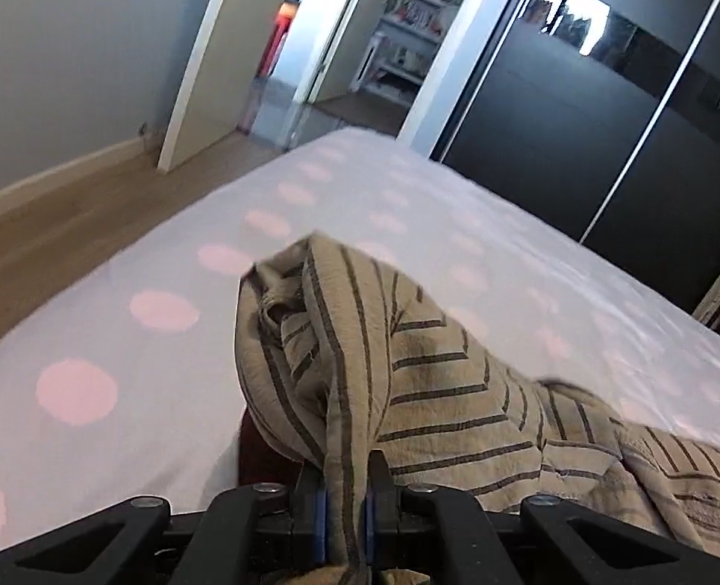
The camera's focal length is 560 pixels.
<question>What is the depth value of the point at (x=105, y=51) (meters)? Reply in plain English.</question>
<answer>The camera sees the point at (x=105, y=51) at a depth of 1.33m.</answer>
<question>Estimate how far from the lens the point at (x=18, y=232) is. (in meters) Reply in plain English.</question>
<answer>The depth of the point at (x=18, y=232) is 1.26m.</answer>
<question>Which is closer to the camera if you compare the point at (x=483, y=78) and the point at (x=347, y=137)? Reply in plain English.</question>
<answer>From the camera's viewpoint, the closer of the point at (x=483, y=78) and the point at (x=347, y=137) is the point at (x=347, y=137).</answer>
